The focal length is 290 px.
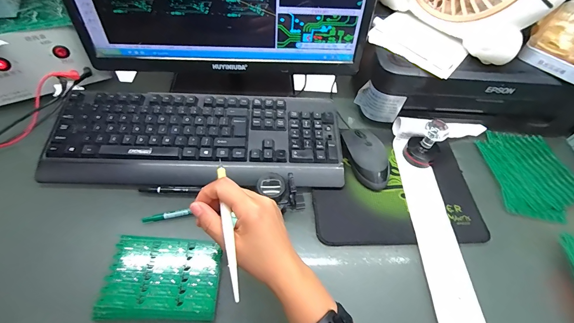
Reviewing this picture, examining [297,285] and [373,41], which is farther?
[373,41]

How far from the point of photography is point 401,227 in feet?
1.389

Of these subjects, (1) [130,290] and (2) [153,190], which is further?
(2) [153,190]

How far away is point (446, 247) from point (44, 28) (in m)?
0.673

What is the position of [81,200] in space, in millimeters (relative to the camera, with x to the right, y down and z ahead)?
(-296, 56, 422)

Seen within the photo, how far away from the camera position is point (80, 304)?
334 mm

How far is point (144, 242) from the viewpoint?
0.372 metres

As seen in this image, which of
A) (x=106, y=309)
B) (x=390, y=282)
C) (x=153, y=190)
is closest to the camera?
(x=106, y=309)

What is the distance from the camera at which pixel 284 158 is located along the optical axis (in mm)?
445

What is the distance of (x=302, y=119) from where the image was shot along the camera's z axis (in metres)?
0.482

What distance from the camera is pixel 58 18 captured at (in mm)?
452

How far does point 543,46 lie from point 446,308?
0.418 m

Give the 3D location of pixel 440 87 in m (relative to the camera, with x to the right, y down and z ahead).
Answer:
(0.257, -0.124, 0.491)

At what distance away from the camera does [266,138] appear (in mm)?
459

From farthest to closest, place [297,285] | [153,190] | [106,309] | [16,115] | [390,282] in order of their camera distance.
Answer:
[16,115] > [153,190] > [390,282] > [106,309] > [297,285]

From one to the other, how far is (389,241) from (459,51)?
12.68 inches

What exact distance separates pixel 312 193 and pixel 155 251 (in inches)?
8.90

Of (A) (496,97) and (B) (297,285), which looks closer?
(B) (297,285)

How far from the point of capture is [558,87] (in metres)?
0.457

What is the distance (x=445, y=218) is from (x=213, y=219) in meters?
0.341

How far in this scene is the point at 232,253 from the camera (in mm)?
275

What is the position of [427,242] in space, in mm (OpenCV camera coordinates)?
(197, 113, 410)

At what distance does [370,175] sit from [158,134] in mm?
330
